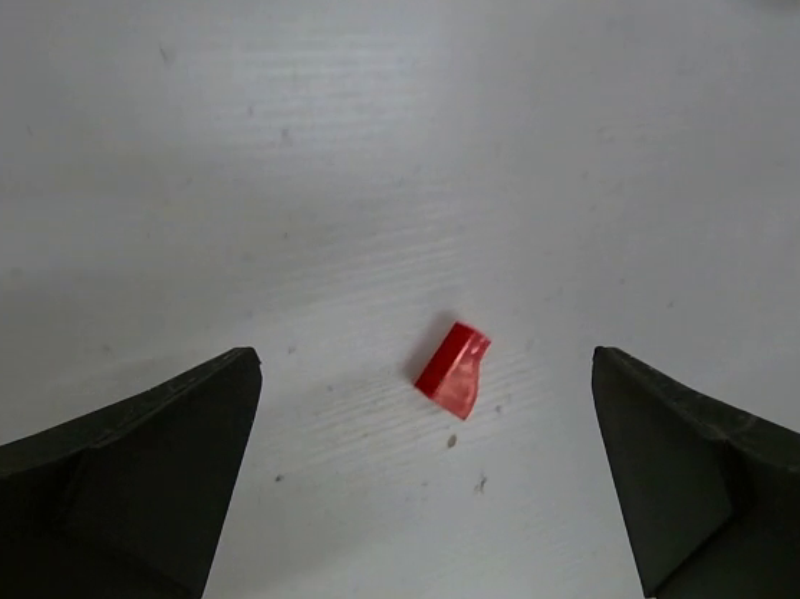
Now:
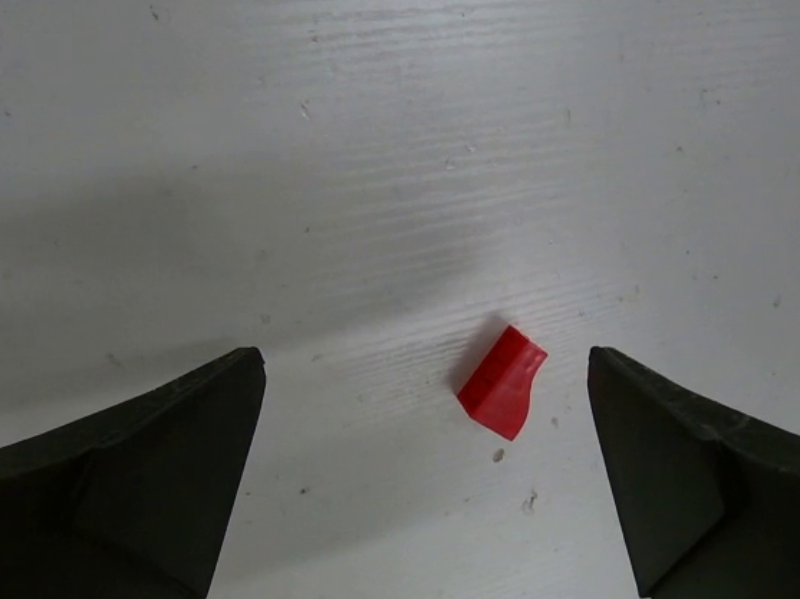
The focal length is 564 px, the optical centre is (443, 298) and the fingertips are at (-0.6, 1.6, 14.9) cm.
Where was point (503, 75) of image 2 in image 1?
[445, 113]
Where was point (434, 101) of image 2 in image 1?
[391, 131]
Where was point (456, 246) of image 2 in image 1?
[411, 251]
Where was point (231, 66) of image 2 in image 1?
[225, 98]
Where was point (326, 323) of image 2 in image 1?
[301, 319]
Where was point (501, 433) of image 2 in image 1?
[454, 416]
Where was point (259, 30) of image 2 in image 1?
[248, 69]
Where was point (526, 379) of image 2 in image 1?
[474, 366]
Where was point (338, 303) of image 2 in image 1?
[311, 301]
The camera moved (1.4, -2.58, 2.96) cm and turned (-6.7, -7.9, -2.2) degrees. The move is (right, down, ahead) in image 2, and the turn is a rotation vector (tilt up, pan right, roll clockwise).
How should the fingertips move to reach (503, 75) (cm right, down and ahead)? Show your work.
In image 1: (445, 113)
Lens distortion: small
Corrected for the turn = (445, 113) rotated by (6.7, 7.9, 2.2) degrees = (534, 36)
Disparity in y = 36 - 75 = -39 px
Pixels from centre = 36 - 298 = -262 px
Depth = (focal length * move down - pixels from centre * move ahead) / disparity = (564 * (-2.58) - (-262) * 2.96) / (-39) = (-1455.12 - (-775.52)) / (-39) = -679.6 / (-39) = 17.4 cm
Right of the camera = (x - centre x) * depth / focal length = (503 - 443) * 17.4 / 564 = 1.9 cm
Down from the camera = (y - centre y) * depth / focal length = (75 - 298) * 17.4 / 564 = -6.9 cm
From the fingertips = (right, down, depth) - fingertips = (1.9, -6.9, 17.4) - (-0.6, 1.6, 14.9) = (2.5, -8.5, 2.5) cm
Between the fingers? no
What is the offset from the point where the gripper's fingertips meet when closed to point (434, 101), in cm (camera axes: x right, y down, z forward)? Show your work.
In image 1: (391, 131)
Lens distortion: small
Corrected for the turn = (391, 131) rotated by (6.7, 7.9, 2.2) degrees = (476, 56)
Disparity in y = 56 - 101 = -45 px
Pixels from centre = 56 - 298 = -242 px
Depth = (focal length * move down - pixels from centre * move ahead) / disparity = (564 * (-2.58) - (-242) * 2.96) / (-45) = (-1455.12 - (-716.32)) / (-45) = -738.8 / (-45) = 16.4 cm
Right of the camera = (x - centre x) * depth / focal length = (434 - 443) * 16.4 / 564 = -0.3 cm
Down from the camera = (y - centre y) * depth / focal length = (101 - 298) * 16.4 / 564 = -5.7 cm
From the fingertips = (right, down, depth) - fingertips = (-0.3, -5.7, 16.4) - (-0.6, 1.6, 14.9) = (0.3, -7.3, 1.5) cm
Between the fingers? no
